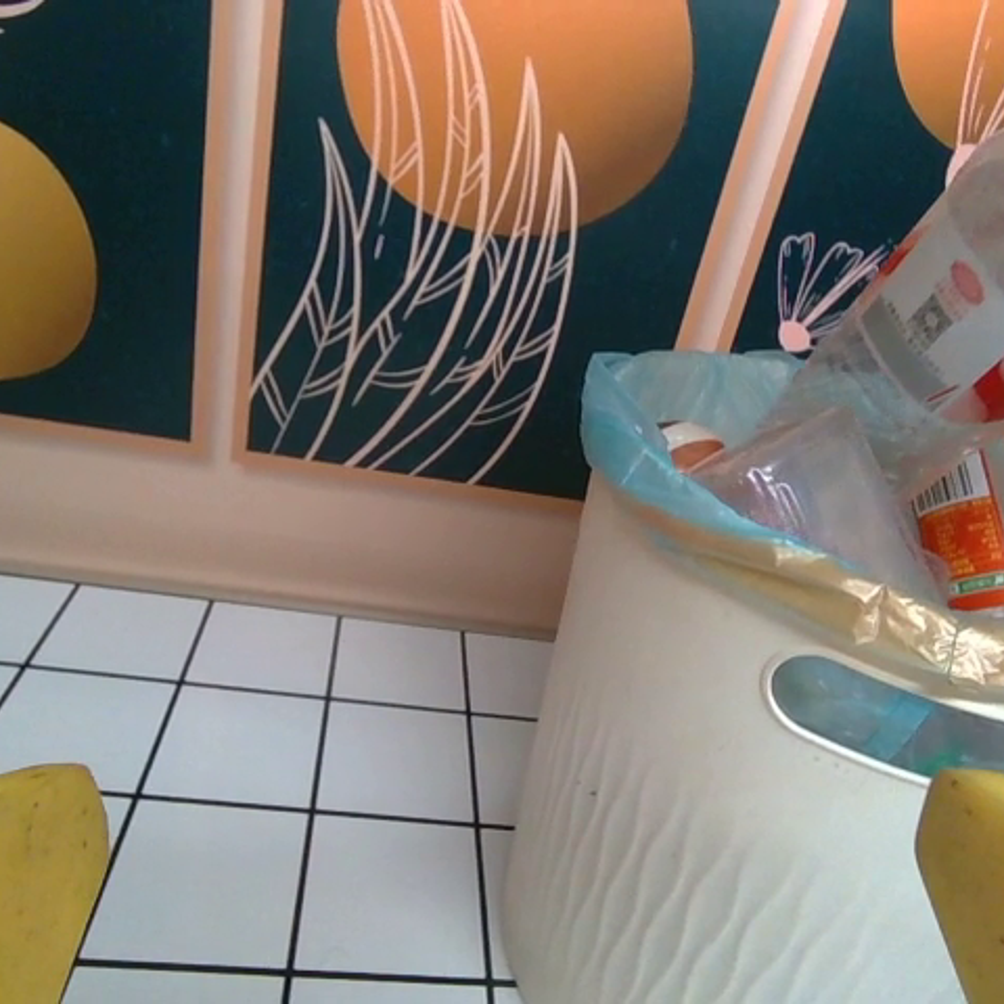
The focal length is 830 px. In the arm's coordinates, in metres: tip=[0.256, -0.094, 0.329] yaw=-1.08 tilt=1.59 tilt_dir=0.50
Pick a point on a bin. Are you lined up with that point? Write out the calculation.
Bin: pixel (714, 795)
Going straight down, the gripper lands: below the picture
Gap right in the picture ≈ 0.100 m
Gap up in the picture ≈ 0.144 m
Picture right, in the arm's axes = (cos(yaw), sin(yaw)) = (cos(-1.08), sin(-1.08)) = (0.471, -0.882)
Picture up, in the arm's axes = (-sin(yaw), cos(yaw)) = (0.882, 0.471)
Move = gap right × picture right + gap up × picture up = 0.100 × (0.471, -0.882) + 0.144 × (0.882, 0.471) = (0.174, -0.020) m
Goal = tip + move = (0.256, -0.094) + (0.174, -0.020) = (0.430, -0.114) m
Length of the move = √(0.174² + (-0.020)²) = 0.175 m
Lined up (within 0.02 m)? 0.175 ≥ 0.02, so no
